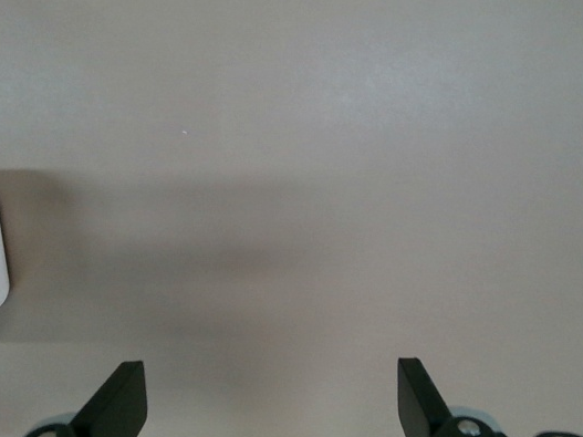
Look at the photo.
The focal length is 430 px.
Q: For this image, determine the depth of the point at (350, 381).
A: roughly 64.2 cm
Q: Say the depth of the point at (437, 215).
A: roughly 58.0 cm
Q: What's the camera depth reading for the point at (173, 201)?
A: roughly 59.8 cm
Q: Taking 94 cm as the threshold, is the point at (76, 66) beyond it from the camera? (yes/no)
A: no
Q: Range to the point at (214, 160)?
A: roughly 58.3 cm
